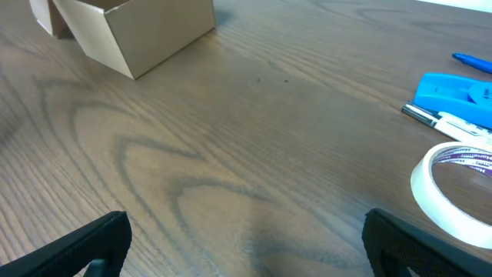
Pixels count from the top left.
1. Which of the gripper's sides, right or left, faces away from the tape roll from the wrist camera's view?
Left
2. Should a hand pushing the tape roll toward the gripper rest on its left side, camera's view?
No
